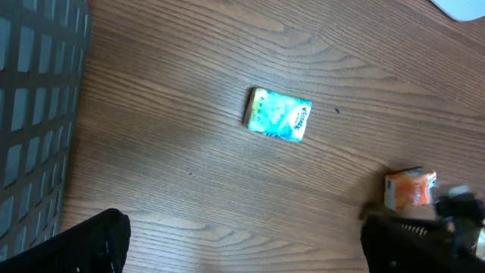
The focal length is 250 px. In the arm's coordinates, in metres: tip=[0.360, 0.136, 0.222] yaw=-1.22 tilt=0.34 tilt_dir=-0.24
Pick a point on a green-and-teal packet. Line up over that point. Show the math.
Green-and-teal packet: pixel (276, 111)
Going straight down, the gripper lands at: (208, 133)
Error right in the picture ≈ 0.080 m
Error up in the picture ≈ 0.030 m
Picture right, in the arm's axes = (cos(yaw), sin(yaw)) = (cos(-1.22), sin(-1.22)) = (0.344, -0.939)
Picture up, in the arm's axes = (-sin(yaw), cos(yaw)) = (0.939, 0.344)
Move = error right * picture right + error up * picture up = 0.080 * (0.344, -0.939) + 0.030 * (0.939, 0.344) = (0.056, -0.065) m
New position = tip + move = (0.360, 0.136) + (0.056, -0.065) = (0.416, 0.071) m
Length of the move = sqrt(0.056^2 + (-0.065)^2) = 0.086 m
Lined up before the move (within 0.02 m)? 0.086 >= 0.02, so no
